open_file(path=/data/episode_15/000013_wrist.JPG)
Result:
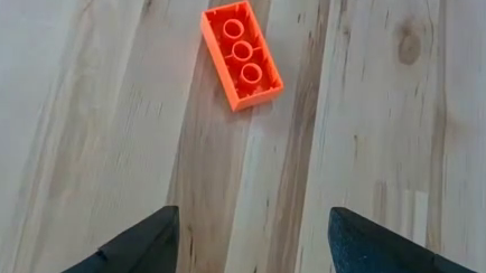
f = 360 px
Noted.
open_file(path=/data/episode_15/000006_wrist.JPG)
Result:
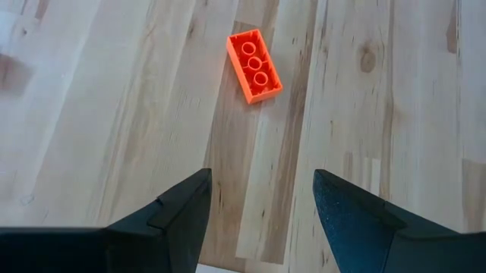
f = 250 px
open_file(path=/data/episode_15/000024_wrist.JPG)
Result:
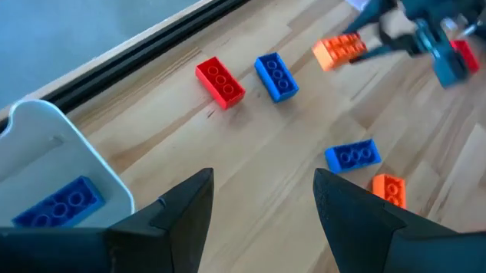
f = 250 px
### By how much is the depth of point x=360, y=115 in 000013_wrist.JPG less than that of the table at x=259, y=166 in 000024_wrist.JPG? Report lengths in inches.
2 inches.

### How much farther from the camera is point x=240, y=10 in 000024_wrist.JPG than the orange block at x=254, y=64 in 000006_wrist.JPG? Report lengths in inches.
6 inches.

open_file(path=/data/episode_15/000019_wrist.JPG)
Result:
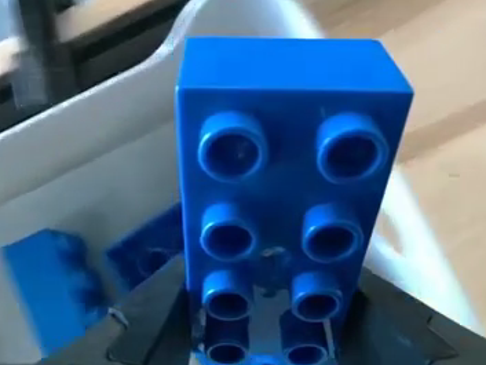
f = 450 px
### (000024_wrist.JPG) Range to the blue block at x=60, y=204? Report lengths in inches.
9 inches.

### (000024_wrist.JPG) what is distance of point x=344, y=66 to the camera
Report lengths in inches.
16 inches.

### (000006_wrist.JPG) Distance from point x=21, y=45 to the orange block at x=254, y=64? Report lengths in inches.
9 inches.

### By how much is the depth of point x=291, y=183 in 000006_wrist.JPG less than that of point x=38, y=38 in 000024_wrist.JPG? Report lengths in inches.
39 inches.

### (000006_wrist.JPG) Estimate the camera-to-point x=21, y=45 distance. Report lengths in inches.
9 inches.

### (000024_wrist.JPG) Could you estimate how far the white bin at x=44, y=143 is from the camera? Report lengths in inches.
10 inches.

